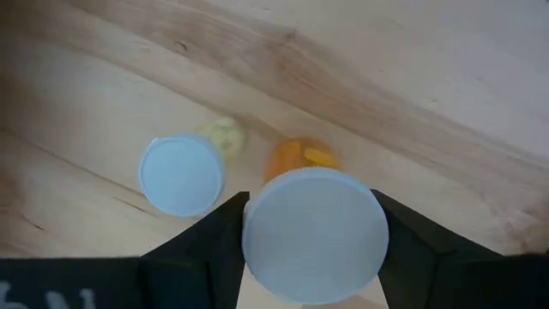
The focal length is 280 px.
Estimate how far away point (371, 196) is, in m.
0.078
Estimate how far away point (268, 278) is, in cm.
8.2
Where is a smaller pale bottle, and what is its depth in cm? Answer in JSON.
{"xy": [183, 174], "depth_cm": 8.2}
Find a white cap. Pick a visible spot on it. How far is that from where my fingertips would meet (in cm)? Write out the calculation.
Where the fingertips would meet: pixel (304, 203), depth ≈ 10.9 cm
White cap: pixel (313, 233), depth ≈ 7.8 cm
Ahead = object depth - fingertip depth = 7.8 - 10.9 = -3.1 cm
Right of the fingertips ≈ 0.0 cm
Down from the fingertips ≈ 0.4 cm
Distance = sqrt(ahead^2 + right^2 + down^2) = sqrt((-3.1)^2 + 0.0^2 + 0.4^2) = 3.1 cm
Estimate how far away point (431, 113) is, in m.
0.133
